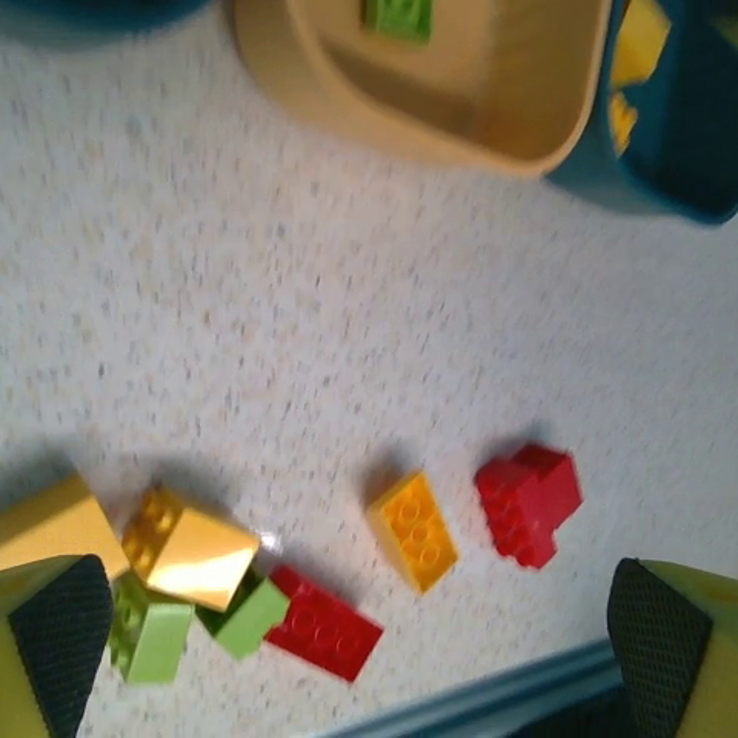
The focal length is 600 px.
If you cut the photo vertically between the green lego seen at <151, 626> and the red lego seen at <322, 631>, would the red lego seen at <322, 631> be on the right-hand piece?
Yes.
After mirroring the image horizontally, which of the two has the larger x coordinate, the red lego seen at <322, 631> or the green lego seen at <151, 626>?
The green lego.
